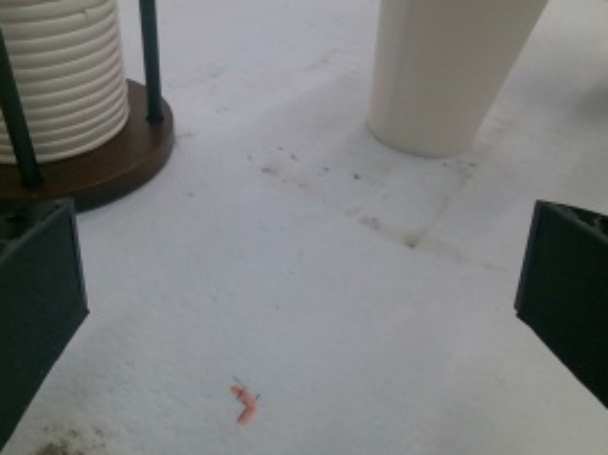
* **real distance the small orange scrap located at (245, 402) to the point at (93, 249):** 7.8 cm
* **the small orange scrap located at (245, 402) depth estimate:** 13.3 cm
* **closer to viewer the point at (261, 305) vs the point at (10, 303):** The point at (10, 303)
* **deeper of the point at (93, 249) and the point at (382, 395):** The point at (93, 249)
